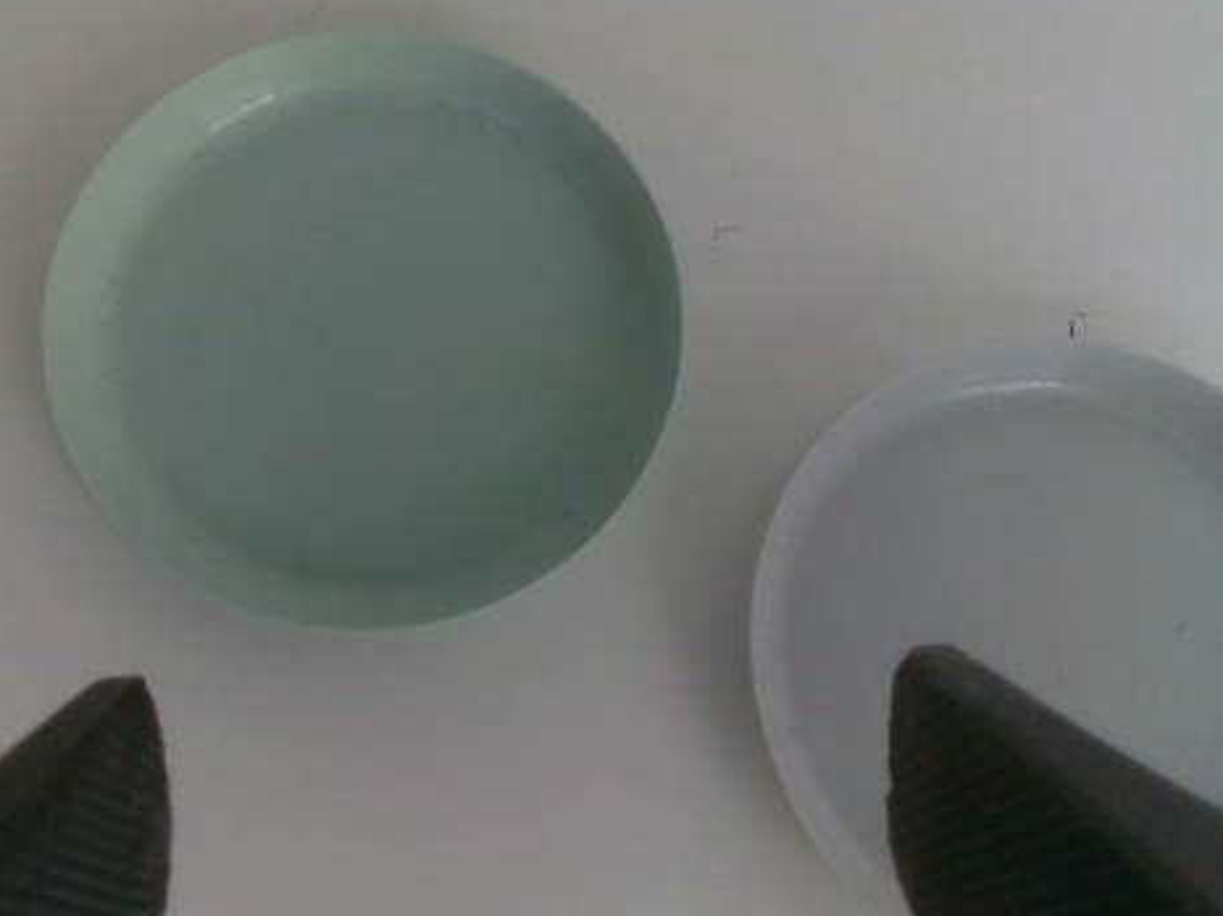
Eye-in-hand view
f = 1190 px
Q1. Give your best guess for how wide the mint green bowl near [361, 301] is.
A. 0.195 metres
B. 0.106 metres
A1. A

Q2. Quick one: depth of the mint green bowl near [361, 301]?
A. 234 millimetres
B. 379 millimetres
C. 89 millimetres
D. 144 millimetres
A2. B

